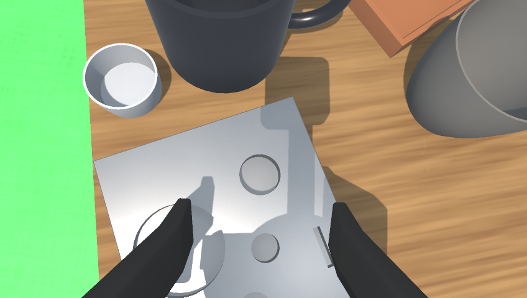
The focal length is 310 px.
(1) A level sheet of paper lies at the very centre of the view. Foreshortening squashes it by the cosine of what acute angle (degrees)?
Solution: 14 degrees.
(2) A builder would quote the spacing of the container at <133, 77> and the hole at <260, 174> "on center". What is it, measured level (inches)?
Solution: 4 inches.
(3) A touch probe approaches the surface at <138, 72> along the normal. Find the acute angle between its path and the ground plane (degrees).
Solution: 90 degrees.
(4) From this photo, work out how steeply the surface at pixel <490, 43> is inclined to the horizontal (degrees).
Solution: 80 degrees.
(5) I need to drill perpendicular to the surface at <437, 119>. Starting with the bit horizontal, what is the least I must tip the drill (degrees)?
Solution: 11 degrees.
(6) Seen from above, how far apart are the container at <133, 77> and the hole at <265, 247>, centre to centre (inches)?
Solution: 5 inches.
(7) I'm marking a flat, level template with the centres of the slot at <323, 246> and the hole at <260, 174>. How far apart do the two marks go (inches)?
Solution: 2 inches.
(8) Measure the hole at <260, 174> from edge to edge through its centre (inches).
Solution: 1 inch.
